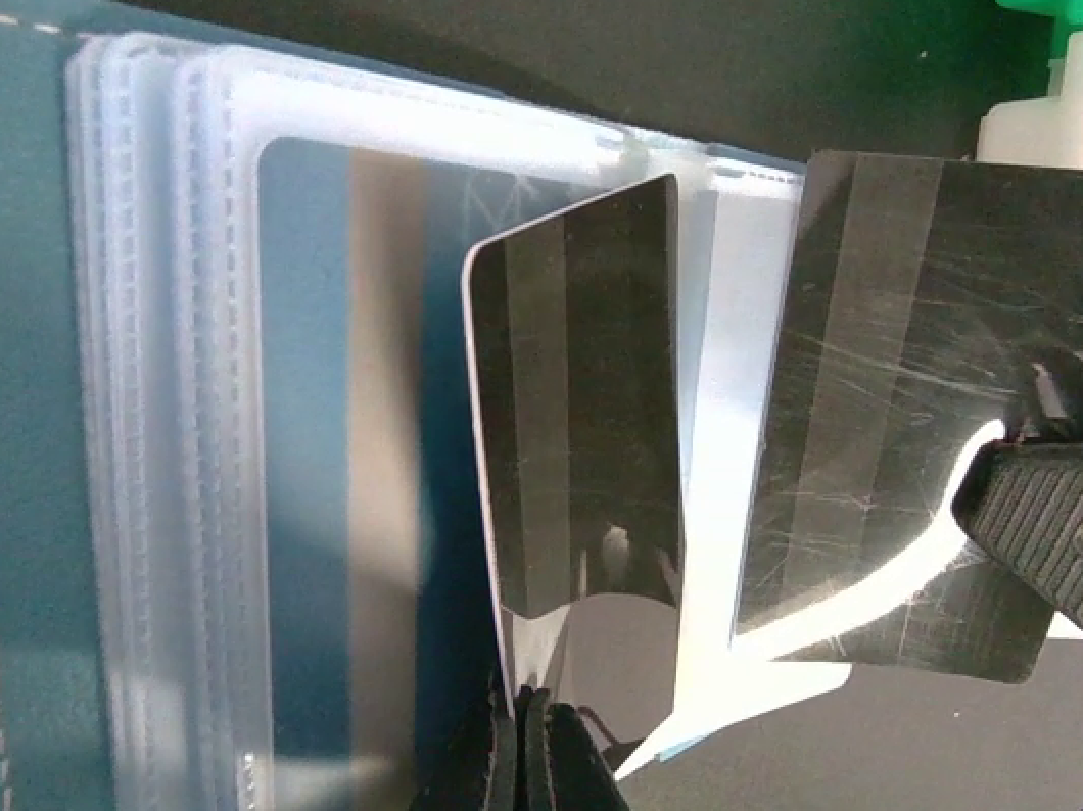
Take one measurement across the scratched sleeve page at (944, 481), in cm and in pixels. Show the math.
Real span ≈ 8.3 cm
Edges: (915, 664), (995, 166)
Apparent span = √((995 − 915)² + (664 − 166)²) = 504 px
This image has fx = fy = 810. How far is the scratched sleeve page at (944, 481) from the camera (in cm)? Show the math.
Distance from the camera = focal length × real span ÷ apparent span = 810 × 8.3 ÷ 504 = 13.3 cm
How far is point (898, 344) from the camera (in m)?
0.125
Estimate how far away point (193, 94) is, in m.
0.070
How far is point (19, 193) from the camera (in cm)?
6.8
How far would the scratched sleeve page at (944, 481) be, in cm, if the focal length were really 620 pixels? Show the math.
Distance from the camera = focal length × real span ÷ apparent span = 620 × 8.3 ÷ 504 = 10.2 cm
